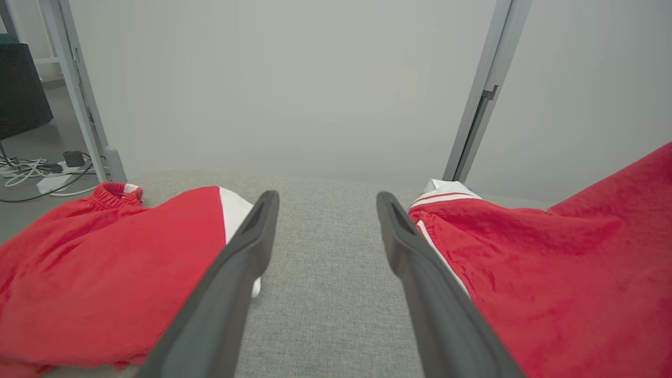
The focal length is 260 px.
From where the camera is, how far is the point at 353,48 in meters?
0.570

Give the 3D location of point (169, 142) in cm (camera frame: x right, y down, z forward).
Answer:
(-47.0, -11.7, 72.2)

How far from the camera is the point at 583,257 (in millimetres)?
258

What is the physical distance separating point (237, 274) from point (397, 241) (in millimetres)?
49

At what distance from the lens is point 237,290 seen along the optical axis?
2.65 inches

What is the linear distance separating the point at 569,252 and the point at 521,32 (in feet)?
1.634

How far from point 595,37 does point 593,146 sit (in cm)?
26.5

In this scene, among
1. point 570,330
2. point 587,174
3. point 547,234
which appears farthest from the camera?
point 587,174

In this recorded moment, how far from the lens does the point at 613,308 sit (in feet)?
0.685

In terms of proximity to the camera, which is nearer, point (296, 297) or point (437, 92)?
point (296, 297)

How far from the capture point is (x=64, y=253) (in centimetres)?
20.9

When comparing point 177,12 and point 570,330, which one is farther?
point 177,12

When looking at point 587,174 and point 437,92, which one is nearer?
point 437,92

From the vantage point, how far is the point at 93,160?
2.914 ft

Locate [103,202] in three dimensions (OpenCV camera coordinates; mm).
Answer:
(-252, 21, 272)

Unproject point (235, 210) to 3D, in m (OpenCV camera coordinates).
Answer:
(-0.102, 0.028, 0.266)

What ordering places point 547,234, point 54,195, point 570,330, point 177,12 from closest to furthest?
point 570,330 → point 547,234 → point 177,12 → point 54,195

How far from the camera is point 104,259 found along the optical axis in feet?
0.654

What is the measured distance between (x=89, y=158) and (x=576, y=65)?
5.460 feet

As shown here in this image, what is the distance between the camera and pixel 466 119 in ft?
2.060

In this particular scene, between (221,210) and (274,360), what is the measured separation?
14.9cm

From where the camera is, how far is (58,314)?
0.152 metres

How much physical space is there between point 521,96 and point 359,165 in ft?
1.376
